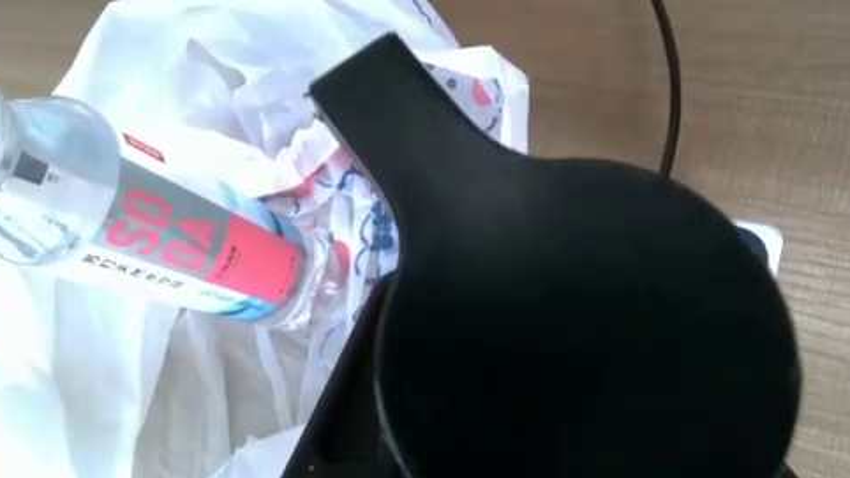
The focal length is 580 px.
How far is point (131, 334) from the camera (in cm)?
33.5
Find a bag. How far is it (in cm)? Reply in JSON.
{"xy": [143, 399], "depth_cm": 33.9}
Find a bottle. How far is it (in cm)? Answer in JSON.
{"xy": [73, 200], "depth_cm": 17.7}
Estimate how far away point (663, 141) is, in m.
0.279
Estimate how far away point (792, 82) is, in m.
0.267
